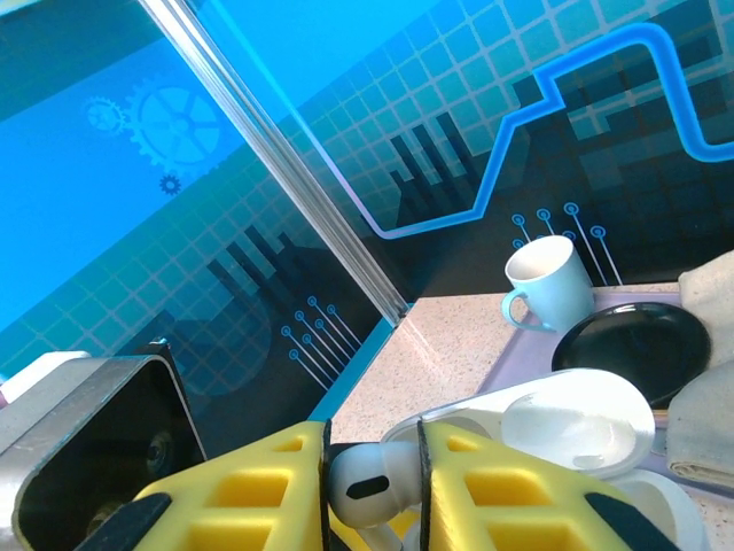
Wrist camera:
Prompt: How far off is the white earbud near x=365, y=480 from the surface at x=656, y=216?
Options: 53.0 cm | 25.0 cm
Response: 53.0 cm

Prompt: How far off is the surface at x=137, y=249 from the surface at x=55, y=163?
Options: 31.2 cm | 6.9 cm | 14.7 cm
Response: 14.7 cm

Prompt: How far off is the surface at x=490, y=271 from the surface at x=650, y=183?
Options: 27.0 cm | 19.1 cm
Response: 27.0 cm

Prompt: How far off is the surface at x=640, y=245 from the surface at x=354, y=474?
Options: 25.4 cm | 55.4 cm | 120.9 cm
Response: 55.4 cm

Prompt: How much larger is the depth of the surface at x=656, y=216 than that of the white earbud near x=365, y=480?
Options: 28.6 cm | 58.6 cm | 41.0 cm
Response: 41.0 cm

